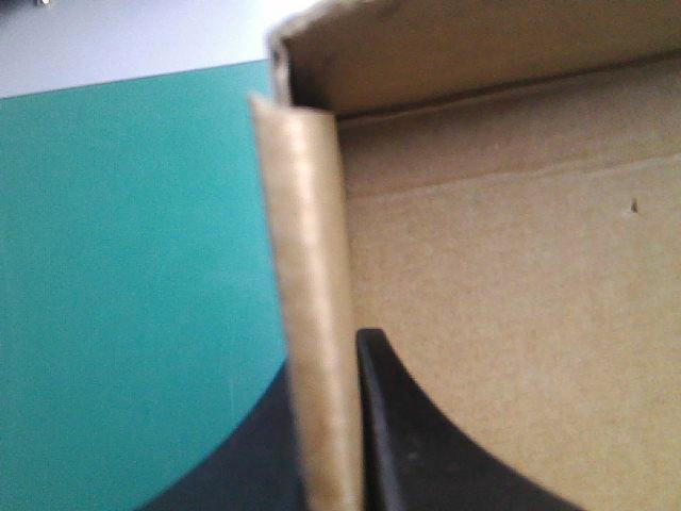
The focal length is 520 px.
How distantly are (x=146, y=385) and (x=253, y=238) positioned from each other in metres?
0.129

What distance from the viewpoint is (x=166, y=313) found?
1.280 feet

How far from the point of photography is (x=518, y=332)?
170 millimetres

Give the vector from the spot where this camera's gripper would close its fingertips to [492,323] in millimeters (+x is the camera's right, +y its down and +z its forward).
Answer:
(48, -1, 50)

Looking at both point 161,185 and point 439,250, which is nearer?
point 439,250

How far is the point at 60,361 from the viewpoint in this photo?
38.0 cm

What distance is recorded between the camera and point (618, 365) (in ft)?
0.562

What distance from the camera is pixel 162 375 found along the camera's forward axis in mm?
368

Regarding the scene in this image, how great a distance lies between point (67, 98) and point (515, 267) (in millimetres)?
479

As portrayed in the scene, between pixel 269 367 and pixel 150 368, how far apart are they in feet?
0.277

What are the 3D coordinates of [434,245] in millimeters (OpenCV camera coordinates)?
(32, 5, 170)

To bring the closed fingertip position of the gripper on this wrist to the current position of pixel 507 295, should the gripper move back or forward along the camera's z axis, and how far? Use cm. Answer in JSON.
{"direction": "forward", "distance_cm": 5.0}

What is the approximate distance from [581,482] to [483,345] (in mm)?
53

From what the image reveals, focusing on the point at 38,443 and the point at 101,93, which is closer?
the point at 38,443

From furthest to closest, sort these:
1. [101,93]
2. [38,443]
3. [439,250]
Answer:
[101,93] → [38,443] → [439,250]

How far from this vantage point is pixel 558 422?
0.558ft

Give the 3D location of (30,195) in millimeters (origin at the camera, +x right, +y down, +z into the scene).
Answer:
(-262, -30, 455)

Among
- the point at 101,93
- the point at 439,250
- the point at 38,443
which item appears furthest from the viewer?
the point at 101,93

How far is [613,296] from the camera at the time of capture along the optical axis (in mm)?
171

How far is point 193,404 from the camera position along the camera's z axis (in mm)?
356

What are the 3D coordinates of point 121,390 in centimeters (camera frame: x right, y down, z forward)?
(-14.8, 11.1, 36.6)

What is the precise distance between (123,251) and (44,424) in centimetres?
13.2

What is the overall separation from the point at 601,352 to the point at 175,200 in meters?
0.351

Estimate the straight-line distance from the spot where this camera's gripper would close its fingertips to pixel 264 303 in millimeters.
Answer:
273

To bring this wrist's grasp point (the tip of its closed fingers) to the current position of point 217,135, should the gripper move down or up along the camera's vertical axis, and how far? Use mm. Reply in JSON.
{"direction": "up", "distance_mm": 115}

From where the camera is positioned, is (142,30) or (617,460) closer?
(617,460)

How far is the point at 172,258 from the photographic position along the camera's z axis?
0.412 m
